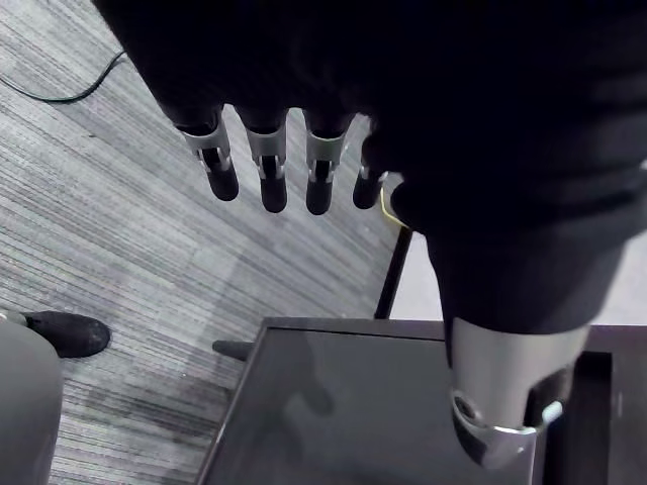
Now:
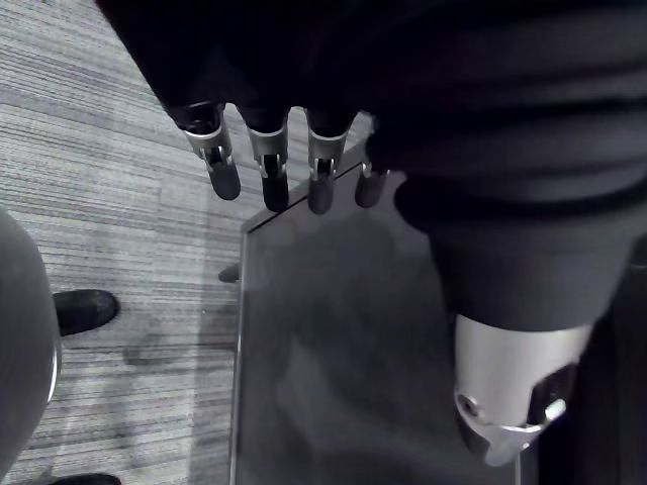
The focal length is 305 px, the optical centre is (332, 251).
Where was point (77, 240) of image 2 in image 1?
[102, 270]
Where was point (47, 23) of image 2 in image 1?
hidden
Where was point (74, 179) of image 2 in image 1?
[127, 217]
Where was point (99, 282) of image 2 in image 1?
[102, 314]
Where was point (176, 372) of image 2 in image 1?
[130, 431]
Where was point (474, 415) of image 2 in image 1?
on the gripper
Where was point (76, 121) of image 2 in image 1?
[152, 172]
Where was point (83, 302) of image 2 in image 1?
[79, 329]
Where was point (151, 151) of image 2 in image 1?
[202, 214]
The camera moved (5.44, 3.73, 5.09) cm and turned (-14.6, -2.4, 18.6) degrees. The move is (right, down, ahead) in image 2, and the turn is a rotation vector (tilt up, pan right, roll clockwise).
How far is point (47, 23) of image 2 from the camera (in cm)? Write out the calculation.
Same point in image 1: hidden, so can't triangulate
Estimated depth: about 51.2 cm
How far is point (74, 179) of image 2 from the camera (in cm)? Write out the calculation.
Same point in image 1: (127, 217)
Lens distortion: small
With the camera's turn undone = (127, 217) rotated by (14.6, 2.4, -18.6) degrees = (126, 206)
Parallax in x = 126 - 74 = 52 px
Pixels from centre = 126 - 332 = -206 px
Depth = (focal length * move right - pixels from centre * move ahead) / parallax = (305 * 5.44 - (-206) * 5.09) / 52 = (1659.2 - (-1048.54)) / 52 = 2707.74 / 52 = 52.1 cm
